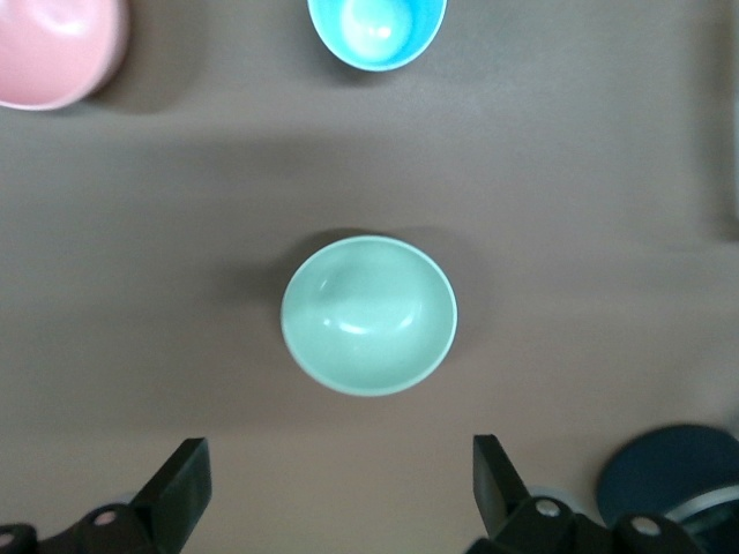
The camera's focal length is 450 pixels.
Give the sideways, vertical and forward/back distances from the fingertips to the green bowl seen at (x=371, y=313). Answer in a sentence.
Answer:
The displacement from the fingertips to the green bowl seen at (x=371, y=313) in the end-effector frame is 12 mm to the right, 3 mm up and 232 mm forward.
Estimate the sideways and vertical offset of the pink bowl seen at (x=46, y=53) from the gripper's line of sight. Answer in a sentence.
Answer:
The horizontal and vertical correction to target the pink bowl seen at (x=46, y=53) is 220 mm to the left and 202 mm up.
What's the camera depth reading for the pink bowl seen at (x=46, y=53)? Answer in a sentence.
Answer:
Measured from the camera, the pink bowl seen at (x=46, y=53) is 317 mm away.
